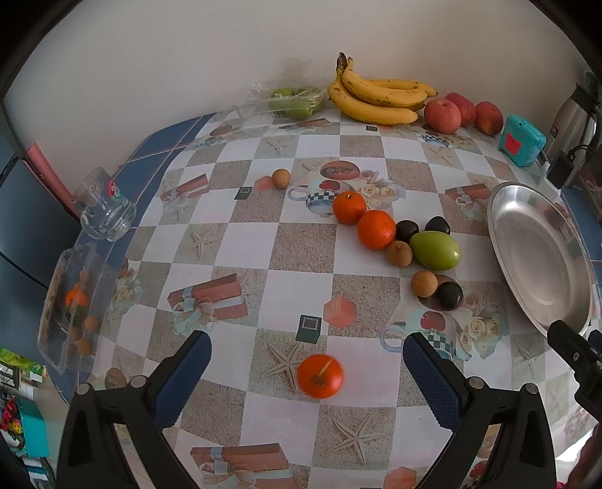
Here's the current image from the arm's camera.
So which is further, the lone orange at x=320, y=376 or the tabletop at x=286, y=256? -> The tabletop
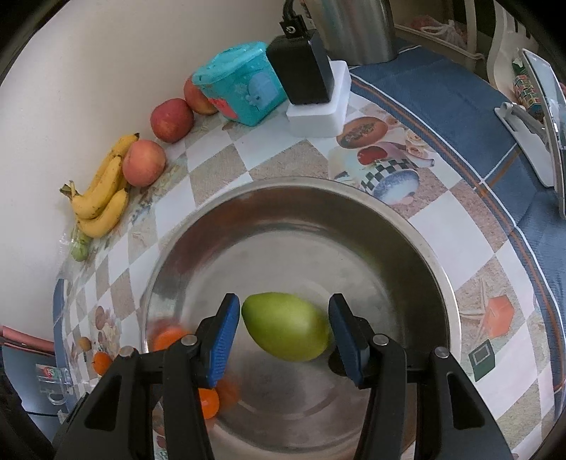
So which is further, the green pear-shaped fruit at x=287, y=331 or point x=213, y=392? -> Point x=213, y=392
